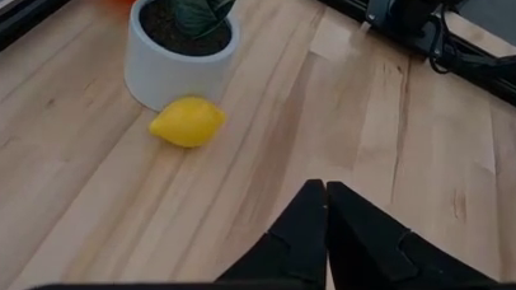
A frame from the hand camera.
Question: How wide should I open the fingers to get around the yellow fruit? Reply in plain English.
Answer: Around 0.045 m across.

